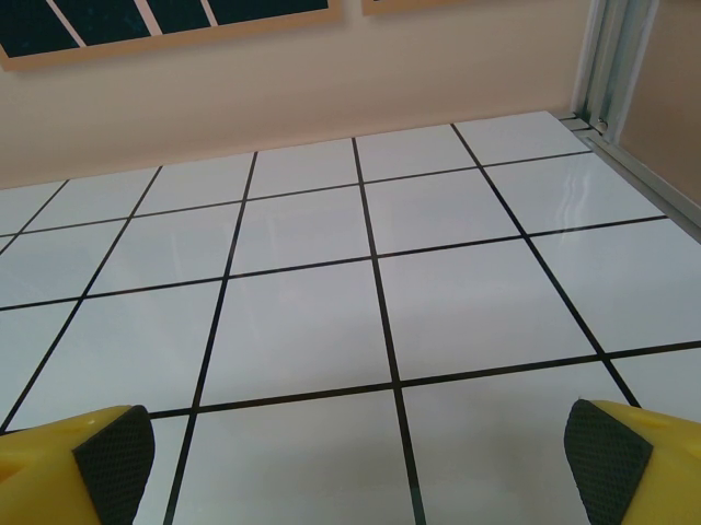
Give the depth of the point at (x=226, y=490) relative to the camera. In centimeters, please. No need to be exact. 18 centimeters
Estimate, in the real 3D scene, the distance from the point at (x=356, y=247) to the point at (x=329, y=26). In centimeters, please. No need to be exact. 24 centimeters
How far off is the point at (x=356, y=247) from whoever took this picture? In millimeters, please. 298 millimeters
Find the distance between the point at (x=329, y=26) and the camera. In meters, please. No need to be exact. 0.41 meters
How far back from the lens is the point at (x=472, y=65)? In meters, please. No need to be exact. 0.43 meters
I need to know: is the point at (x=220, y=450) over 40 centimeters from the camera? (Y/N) N
